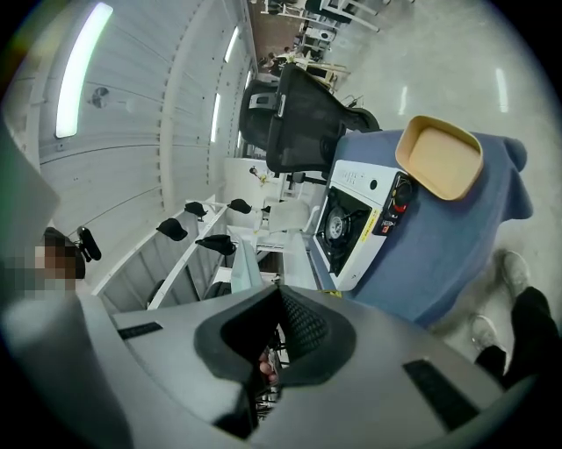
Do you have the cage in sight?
No
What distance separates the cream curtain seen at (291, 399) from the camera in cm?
No cream curtain in view
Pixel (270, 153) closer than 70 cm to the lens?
Yes
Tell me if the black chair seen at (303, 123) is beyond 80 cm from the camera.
No
